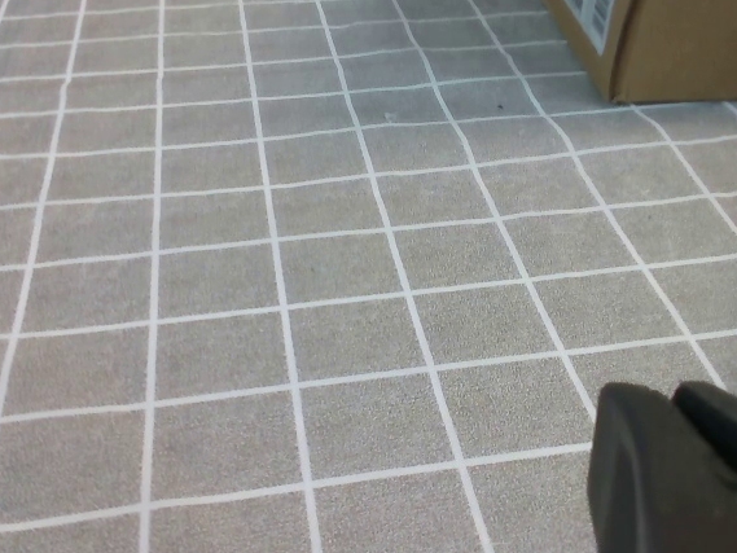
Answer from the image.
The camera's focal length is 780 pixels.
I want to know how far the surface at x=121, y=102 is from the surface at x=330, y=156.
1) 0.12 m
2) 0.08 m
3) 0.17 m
1
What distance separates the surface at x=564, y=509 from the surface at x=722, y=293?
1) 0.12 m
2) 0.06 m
1
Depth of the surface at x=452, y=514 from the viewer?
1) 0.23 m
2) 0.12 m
1
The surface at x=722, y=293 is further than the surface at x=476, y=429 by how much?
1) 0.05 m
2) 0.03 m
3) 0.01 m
1
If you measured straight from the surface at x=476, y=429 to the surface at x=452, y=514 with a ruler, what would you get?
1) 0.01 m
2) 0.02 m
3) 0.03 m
3
